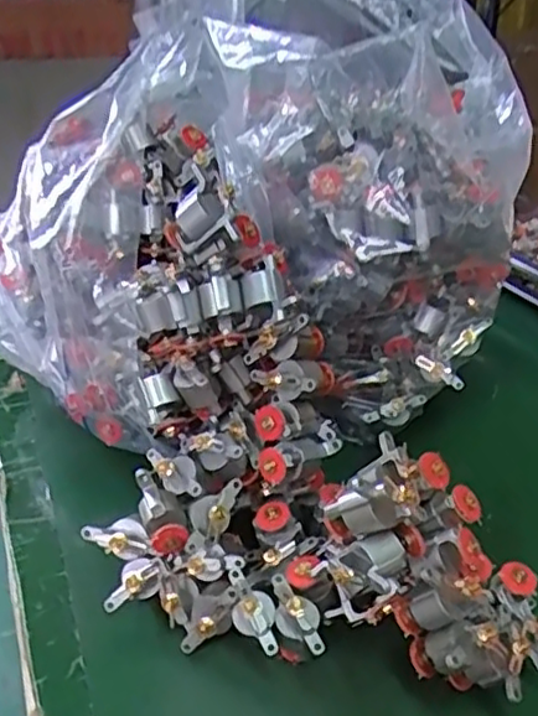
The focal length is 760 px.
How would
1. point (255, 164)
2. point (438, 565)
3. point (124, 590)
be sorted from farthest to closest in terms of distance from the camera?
point (255, 164), point (124, 590), point (438, 565)

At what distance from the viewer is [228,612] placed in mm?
282

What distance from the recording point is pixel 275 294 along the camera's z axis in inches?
12.01

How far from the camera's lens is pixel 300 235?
0.395m

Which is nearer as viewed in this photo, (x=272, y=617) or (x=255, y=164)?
(x=272, y=617)

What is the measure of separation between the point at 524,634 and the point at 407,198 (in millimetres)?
183

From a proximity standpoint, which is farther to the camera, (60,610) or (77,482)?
(77,482)

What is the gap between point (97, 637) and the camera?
11.67 inches

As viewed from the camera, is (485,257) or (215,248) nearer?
(215,248)

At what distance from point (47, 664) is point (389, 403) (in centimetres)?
20.8

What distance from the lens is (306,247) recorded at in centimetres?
40.0

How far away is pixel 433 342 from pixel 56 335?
0.192 meters

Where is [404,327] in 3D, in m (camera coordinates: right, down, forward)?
(0.068, -0.015, 0.381)

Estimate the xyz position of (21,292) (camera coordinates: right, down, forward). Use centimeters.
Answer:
(-13.1, -3.4, 41.3)

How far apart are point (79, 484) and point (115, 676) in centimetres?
13.0

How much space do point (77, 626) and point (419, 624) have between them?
0.451 ft

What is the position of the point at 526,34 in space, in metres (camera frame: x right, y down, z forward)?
(0.859, -1.075, 2.593)

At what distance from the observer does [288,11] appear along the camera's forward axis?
425mm

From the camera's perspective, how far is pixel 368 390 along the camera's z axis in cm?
39.4

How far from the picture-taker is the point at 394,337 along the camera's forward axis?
1.247 feet

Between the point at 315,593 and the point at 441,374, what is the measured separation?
16.1 cm

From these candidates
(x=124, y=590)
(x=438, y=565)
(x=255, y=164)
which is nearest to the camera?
(x=438, y=565)

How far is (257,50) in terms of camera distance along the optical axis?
35.8 cm
